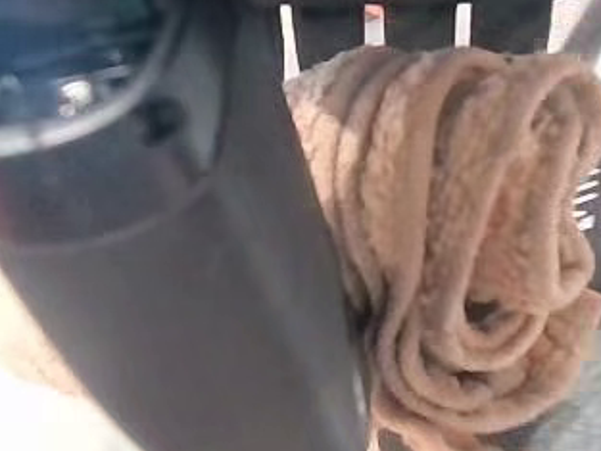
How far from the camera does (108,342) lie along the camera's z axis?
71 mm

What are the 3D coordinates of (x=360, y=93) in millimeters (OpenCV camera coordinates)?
(8, -18, 77)

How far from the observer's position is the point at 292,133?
2.76 inches

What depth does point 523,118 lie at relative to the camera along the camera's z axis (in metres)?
0.069

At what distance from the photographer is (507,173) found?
7.1cm

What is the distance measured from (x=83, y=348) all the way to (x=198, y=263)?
1.8 centimetres

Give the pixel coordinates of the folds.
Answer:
(471,233)

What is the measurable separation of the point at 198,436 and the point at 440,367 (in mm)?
33

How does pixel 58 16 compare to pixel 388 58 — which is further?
pixel 388 58

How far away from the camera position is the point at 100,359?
0.073 m

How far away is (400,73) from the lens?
2.94 inches

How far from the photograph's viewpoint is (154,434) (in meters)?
0.081

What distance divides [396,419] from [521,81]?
50 mm

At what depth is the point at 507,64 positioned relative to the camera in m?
0.072

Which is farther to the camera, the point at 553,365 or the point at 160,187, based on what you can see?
the point at 553,365

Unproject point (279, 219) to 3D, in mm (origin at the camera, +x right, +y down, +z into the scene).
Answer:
(-2, -1, 68)

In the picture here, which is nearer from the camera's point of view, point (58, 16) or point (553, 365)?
point (58, 16)

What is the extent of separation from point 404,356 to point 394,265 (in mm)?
13
